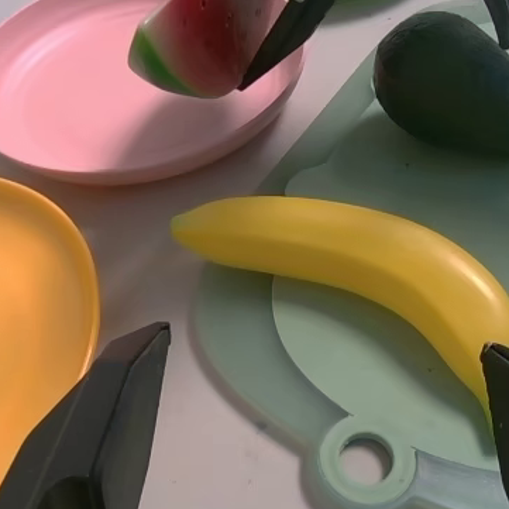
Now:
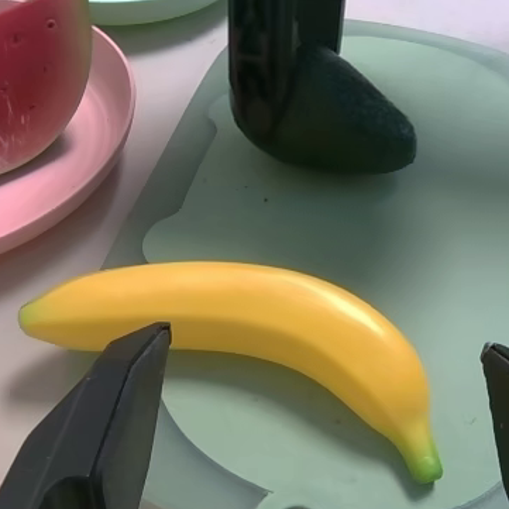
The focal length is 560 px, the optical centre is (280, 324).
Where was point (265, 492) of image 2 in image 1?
[345, 414]
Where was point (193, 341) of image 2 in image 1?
[311, 274]
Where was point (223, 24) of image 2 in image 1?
[401, 4]
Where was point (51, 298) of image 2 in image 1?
[199, 212]
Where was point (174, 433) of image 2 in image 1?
[278, 349]
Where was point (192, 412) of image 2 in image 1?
[298, 333]
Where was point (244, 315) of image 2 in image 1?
[359, 253]
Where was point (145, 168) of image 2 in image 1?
[303, 124]
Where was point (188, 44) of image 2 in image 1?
[365, 17]
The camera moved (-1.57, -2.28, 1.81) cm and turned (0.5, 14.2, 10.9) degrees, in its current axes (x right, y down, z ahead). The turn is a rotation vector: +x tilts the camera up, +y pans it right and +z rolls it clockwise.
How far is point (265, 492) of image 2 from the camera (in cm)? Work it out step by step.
Same point in image 1: (345, 414)
Lens distortion: small
Without the rotation = (345, 414) rotated by (-0.5, -14.2, -10.9) degrees = (223, 418)
Parallax in y = 418 - 492 = -74 px
Pixels from centre = 418 - 324 = 94 px
Depth = (focal length × move down - pixels from centre × move ahead) / parallax = (560 × (-2.28) - 94 × 1.81) / (-74) = (-1276.8 - 170.14) / (-74) = -1446.94 / (-74) = 19.6 cm
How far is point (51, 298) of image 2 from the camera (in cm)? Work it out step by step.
Same point in image 1: (199, 212)
Lens distortion: small
Without the rotation = (199, 212) rotated by (-0.5, -14.2, -10.9) degrees = (28, 241)
Parallax in y = 241 - 298 = -57 px
Pixels from centre = 241 - 324 = -83 px
Depth = (focal length × move down - pixels from centre × move ahead) / parallax = (560 × (-2.28) - (-83) × 1.81) / (-57) = (-1276.8 - (-150.23)) / (-57) = -1126.57 / (-57) = 19.8 cm
